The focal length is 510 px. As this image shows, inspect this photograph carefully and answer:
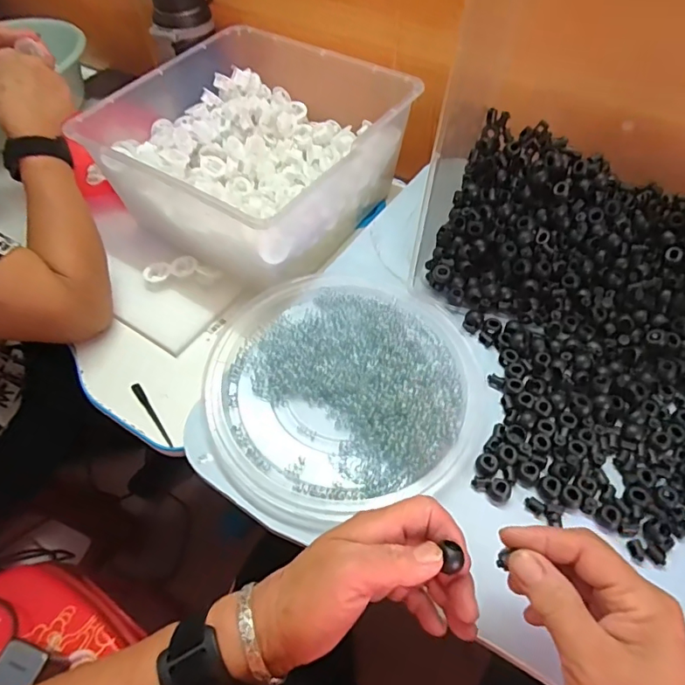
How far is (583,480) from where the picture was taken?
0.399 m

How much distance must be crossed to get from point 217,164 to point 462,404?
452 millimetres

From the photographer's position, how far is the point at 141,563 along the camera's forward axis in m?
1.060

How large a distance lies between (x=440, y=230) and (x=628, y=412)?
0.783 ft

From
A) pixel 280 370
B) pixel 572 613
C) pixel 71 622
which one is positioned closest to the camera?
pixel 572 613

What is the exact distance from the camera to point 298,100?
2.335ft

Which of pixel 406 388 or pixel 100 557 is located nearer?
pixel 406 388

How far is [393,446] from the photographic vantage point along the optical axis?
40.5 centimetres

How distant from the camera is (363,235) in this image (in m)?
0.563

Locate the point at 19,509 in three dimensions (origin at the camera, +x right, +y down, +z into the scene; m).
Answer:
(-0.480, 0.249, 0.757)

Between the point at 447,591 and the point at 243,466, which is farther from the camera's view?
the point at 243,466

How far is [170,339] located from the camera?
0.569 meters

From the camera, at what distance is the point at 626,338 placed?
0.463 meters

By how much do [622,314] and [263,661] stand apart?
1.339 ft

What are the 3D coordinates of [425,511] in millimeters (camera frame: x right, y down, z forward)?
(50, 101, 304)

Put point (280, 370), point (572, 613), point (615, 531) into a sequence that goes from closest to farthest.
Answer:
1. point (572, 613)
2. point (615, 531)
3. point (280, 370)

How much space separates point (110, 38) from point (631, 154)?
89.3 cm

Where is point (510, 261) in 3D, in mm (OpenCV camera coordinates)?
(162, -78, 490)

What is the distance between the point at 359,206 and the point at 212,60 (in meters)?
0.285

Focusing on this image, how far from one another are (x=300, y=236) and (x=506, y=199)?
0.693 ft

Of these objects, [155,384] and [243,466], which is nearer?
[243,466]

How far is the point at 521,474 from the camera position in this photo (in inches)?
15.89

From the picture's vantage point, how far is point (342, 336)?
0.473 meters
